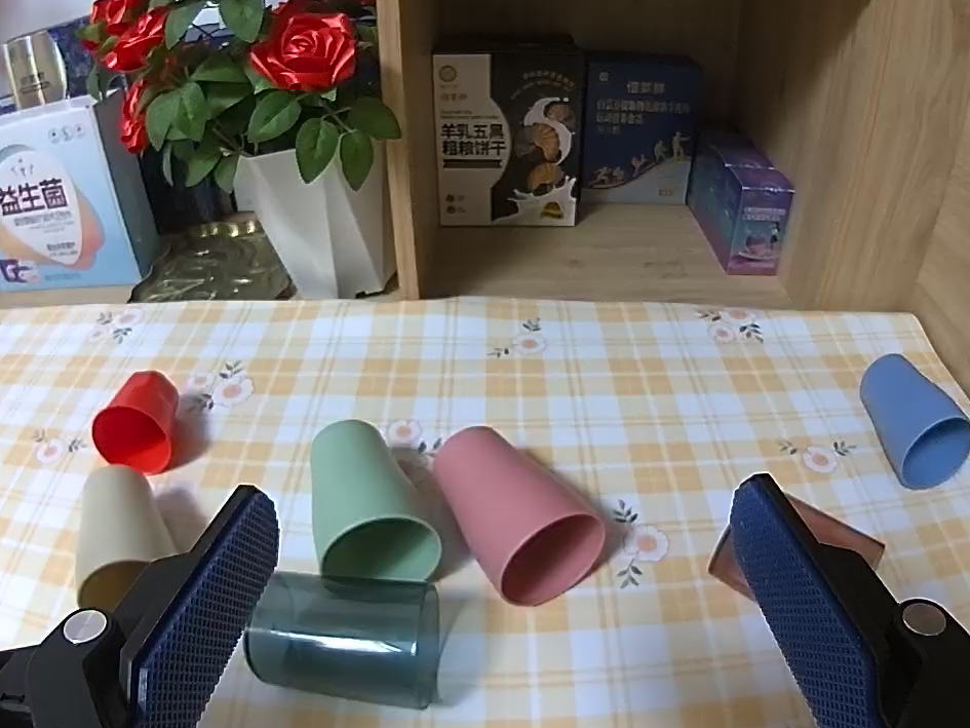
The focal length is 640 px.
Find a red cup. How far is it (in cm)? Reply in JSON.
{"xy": [495, 500], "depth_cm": 34.7}
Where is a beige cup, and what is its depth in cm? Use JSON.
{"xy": [124, 533], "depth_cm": 30.9}
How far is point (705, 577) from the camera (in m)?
0.37
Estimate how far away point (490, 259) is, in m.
0.73
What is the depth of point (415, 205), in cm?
57.8
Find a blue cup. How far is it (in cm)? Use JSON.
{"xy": [922, 431], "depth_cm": 38.7}
